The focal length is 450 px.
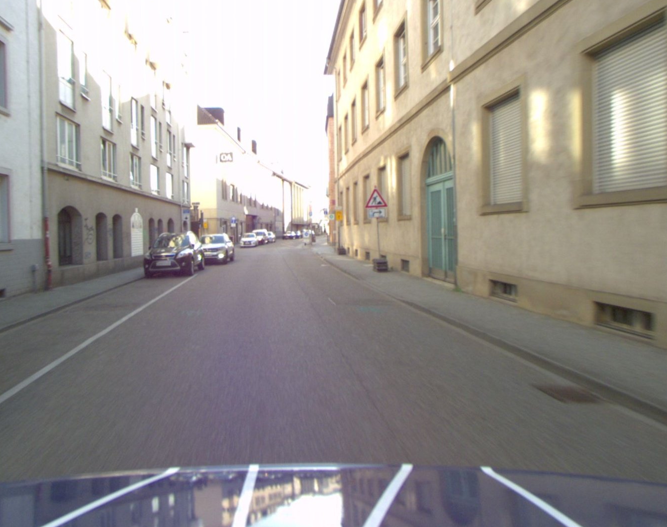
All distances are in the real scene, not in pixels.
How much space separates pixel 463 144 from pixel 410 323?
4.41m

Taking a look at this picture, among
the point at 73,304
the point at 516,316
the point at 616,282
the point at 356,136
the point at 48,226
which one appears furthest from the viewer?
the point at 356,136

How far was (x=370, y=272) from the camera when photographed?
17.2m

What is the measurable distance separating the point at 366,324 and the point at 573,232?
11.5ft

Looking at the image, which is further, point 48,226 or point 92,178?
point 92,178

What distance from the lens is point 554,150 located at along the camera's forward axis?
25.3 ft

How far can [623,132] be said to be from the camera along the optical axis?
21.8ft

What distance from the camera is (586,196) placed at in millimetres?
7126

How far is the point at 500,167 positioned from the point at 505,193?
54 cm

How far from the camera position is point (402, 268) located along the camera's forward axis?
53.3ft

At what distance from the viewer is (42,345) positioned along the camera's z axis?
6615 mm

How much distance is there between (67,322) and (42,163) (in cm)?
530

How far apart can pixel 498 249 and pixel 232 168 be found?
45.3 metres

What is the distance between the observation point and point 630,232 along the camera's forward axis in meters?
6.44

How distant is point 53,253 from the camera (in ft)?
38.6

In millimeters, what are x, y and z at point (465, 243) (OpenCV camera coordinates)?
(2810, -486, 10826)

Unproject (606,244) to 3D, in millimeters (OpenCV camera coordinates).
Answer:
(3542, -284, 6824)

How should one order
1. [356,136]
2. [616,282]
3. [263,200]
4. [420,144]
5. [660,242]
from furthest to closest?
1. [263,200]
2. [356,136]
3. [420,144]
4. [616,282]
5. [660,242]

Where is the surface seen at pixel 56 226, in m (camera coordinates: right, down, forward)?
(-8.07, -1.07, 11.92)

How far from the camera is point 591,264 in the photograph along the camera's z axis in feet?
23.4

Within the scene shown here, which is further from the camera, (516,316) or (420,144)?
(420,144)

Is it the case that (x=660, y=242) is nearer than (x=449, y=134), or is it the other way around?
(x=660, y=242)

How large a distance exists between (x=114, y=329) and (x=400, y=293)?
723cm
